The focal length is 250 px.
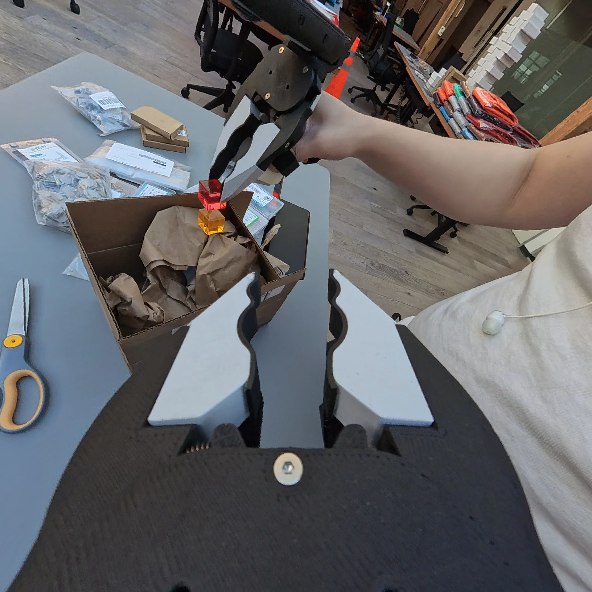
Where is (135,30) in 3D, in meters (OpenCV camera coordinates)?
(-1.487, -2.462, 2.305)

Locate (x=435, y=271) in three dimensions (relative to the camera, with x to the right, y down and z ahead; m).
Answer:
(1.305, -0.226, 2.323)

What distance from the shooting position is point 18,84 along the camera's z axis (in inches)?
20.57

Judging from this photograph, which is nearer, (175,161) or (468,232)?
(175,161)

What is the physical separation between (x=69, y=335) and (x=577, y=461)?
0.532m

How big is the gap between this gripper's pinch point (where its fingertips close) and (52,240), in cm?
46.6

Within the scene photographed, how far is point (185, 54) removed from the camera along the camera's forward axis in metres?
2.466

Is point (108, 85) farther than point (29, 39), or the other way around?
point (29, 39)

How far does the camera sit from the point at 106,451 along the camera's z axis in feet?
0.186

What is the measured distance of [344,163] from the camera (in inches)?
105.66

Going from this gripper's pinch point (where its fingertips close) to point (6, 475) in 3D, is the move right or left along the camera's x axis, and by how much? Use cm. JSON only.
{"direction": "left", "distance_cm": 30.7}

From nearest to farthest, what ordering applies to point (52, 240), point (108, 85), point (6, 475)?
1. point (6, 475)
2. point (52, 240)
3. point (108, 85)

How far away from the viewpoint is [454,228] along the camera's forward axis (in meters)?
2.842

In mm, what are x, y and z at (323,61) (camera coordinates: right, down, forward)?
(26, -219, 232)

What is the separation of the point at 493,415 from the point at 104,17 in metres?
3.749

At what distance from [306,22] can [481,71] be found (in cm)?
379.2

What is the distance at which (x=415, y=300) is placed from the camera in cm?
198.0

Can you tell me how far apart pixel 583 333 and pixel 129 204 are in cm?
44.2

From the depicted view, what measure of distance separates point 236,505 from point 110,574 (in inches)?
0.78

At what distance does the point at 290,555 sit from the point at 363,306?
78 millimetres

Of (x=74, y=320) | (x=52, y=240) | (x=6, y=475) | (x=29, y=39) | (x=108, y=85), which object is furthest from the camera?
(x=29, y=39)

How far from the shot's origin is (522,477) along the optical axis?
7.06 inches

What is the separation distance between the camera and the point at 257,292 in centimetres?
12.7

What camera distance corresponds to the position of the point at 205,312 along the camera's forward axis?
100 millimetres

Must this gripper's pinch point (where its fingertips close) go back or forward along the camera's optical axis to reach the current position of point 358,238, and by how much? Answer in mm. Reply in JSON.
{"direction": "forward", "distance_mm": 1944}

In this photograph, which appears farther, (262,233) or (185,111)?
(185,111)

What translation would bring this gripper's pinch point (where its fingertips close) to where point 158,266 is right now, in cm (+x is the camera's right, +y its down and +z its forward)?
(-17.8, -2.4, 16.9)
